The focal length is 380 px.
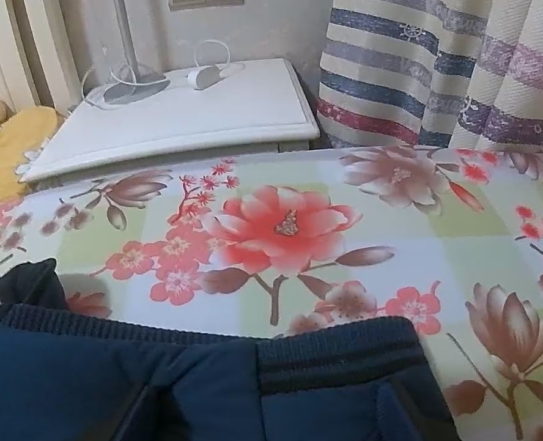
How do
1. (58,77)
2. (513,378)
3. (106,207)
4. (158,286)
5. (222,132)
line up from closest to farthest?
(513,378) → (158,286) → (106,207) → (222,132) → (58,77)

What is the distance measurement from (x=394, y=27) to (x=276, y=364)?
0.597 metres

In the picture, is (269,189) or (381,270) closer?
(381,270)

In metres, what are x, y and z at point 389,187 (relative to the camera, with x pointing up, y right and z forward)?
(0.023, 0.077, 0.240)

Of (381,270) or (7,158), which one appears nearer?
(381,270)

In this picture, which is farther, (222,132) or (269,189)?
(222,132)

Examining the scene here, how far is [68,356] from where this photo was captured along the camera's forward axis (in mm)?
116

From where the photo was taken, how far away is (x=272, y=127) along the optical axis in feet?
1.998

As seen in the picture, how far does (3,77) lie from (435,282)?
1080 millimetres

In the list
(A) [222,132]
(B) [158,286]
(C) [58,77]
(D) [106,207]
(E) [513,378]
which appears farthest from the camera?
(C) [58,77]

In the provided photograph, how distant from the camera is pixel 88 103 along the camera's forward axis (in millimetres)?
800

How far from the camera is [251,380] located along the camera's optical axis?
120 millimetres

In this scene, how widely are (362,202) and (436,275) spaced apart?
2.62 inches

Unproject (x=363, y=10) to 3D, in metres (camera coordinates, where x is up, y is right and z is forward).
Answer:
(0.359, 0.150, 0.551)

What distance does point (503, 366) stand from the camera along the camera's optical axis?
14.2 centimetres

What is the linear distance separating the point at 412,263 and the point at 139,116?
639 mm

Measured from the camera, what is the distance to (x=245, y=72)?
0.818 metres

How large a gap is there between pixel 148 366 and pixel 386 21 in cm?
61.6

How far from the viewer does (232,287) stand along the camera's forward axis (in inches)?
7.18

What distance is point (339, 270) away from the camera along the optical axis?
0.188 m

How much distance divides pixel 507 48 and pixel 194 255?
0.923ft

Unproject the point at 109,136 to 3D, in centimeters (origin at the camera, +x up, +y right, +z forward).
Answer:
(16.4, -29.2, 64.1)

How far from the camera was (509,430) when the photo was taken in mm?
119
